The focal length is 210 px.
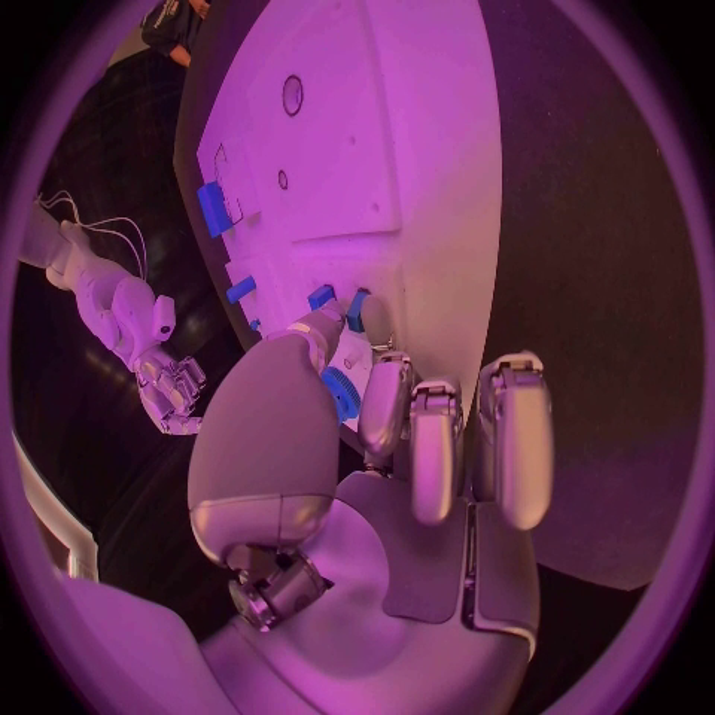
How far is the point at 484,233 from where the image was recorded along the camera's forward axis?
77mm

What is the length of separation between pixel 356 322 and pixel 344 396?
10.6cm

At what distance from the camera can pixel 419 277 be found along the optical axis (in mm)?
111

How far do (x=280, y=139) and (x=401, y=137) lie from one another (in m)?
0.093

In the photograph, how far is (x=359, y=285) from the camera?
13.4 cm

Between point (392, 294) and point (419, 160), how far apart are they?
0.209 ft

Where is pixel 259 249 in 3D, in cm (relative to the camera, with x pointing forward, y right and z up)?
(21.2, -11.9, 10.3)

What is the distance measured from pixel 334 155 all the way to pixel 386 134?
0.033 meters

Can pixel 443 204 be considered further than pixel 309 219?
No

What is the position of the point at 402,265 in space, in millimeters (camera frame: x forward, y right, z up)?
(113, 25, 43)

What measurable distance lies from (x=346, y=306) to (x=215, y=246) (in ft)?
1.243

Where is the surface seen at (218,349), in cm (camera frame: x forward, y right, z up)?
(102.1, -82.6, 4.1)

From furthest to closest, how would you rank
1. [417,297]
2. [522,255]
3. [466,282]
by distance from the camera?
[417,297]
[466,282]
[522,255]

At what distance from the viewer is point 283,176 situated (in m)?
0.124

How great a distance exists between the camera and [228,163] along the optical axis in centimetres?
13.6

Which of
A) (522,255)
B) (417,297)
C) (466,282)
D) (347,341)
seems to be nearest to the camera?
(522,255)

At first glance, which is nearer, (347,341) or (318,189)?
(318,189)

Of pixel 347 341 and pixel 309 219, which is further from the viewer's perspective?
pixel 347 341

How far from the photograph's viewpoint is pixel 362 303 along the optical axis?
12.9 cm

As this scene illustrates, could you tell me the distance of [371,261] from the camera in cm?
12.1

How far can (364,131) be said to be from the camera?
77 mm

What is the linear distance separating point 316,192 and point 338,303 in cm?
6.5

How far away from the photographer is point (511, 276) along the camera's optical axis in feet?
0.257
